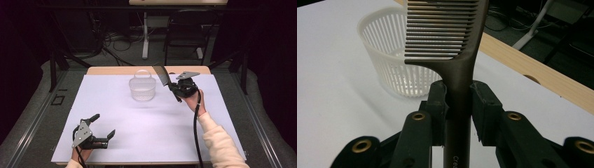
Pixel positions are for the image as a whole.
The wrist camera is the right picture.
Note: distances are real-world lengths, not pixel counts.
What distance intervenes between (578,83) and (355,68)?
0.461 m

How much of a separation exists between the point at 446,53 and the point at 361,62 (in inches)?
10.68

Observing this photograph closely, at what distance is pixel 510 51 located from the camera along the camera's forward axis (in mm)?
380

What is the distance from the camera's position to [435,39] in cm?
8.3

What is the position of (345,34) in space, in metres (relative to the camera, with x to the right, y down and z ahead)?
(-0.228, -0.112, 0.343)

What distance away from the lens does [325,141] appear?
0.206 meters

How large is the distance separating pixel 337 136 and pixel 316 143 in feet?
0.085

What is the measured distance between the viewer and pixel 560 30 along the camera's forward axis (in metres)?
1.556

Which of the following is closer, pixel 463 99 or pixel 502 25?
pixel 463 99

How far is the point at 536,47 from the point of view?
53.78 inches

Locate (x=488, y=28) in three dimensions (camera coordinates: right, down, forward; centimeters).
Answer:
(43.4, -55.5, 151.9)

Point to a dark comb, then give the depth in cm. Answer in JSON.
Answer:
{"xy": [461, 52], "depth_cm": 8.0}

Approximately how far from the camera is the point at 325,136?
210 mm

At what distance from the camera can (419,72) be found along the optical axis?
0.206 metres

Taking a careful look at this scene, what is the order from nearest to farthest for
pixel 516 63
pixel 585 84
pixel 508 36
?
1. pixel 516 63
2. pixel 585 84
3. pixel 508 36

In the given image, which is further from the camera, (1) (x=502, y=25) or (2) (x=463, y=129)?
(1) (x=502, y=25)

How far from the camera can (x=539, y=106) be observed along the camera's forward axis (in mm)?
261

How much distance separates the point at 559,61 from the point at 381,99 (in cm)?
149.2
